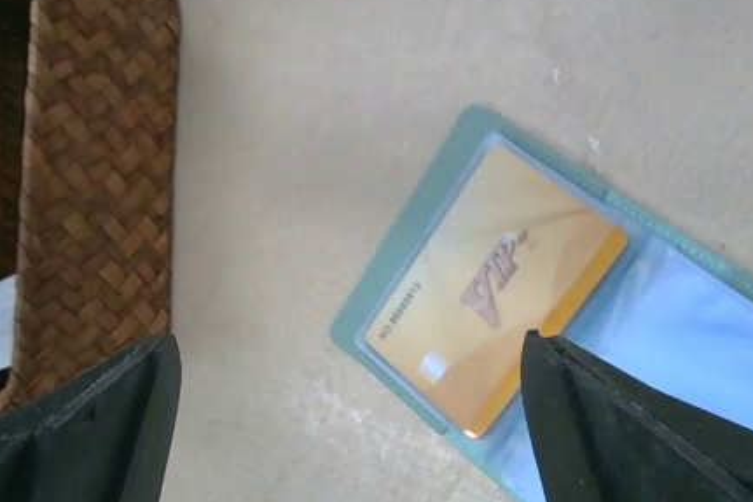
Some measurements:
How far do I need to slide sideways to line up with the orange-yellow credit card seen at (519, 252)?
right by 5.7 centimetres
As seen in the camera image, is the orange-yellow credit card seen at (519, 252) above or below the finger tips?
above
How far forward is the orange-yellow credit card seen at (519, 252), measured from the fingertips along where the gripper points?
8.7 centimetres
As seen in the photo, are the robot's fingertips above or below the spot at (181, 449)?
above
